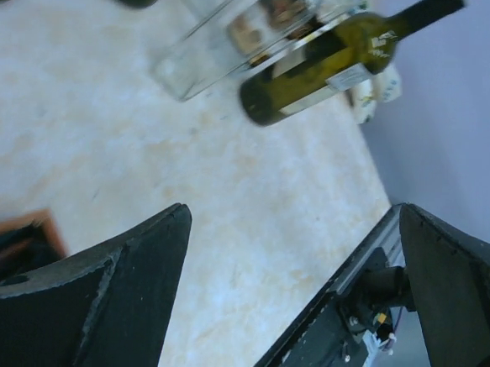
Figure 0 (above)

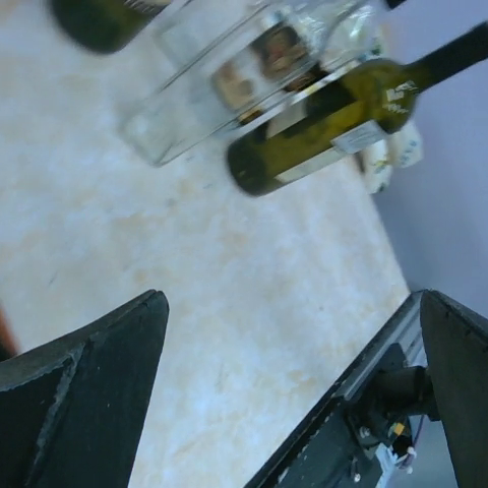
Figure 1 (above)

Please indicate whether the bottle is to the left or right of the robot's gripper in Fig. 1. right
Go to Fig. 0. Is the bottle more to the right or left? right
